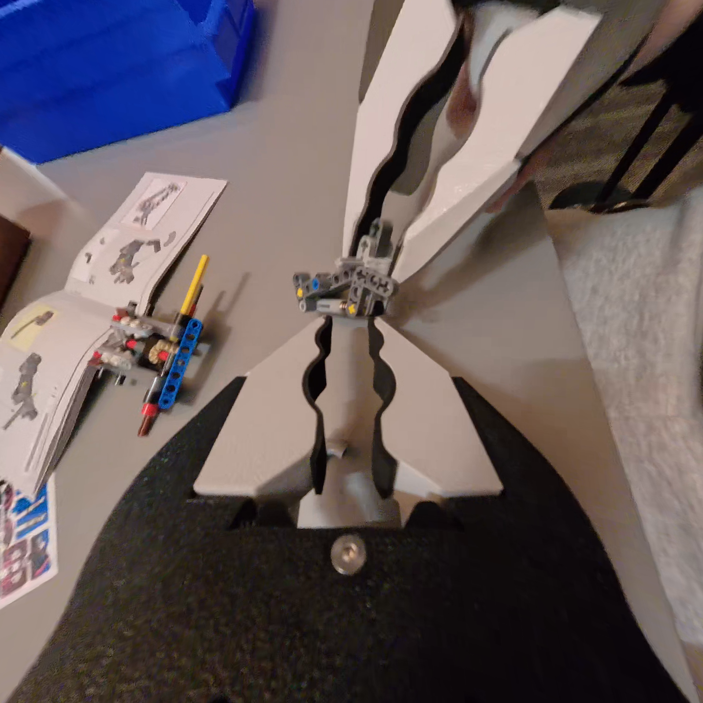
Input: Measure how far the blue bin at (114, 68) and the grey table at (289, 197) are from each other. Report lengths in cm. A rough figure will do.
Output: 20
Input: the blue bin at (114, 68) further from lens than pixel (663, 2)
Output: Yes.
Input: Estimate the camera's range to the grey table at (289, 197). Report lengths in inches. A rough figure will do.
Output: 9
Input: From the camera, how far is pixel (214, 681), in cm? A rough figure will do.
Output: 4
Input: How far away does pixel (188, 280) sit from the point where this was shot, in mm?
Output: 227
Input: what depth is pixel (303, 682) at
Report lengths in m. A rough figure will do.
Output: 0.04
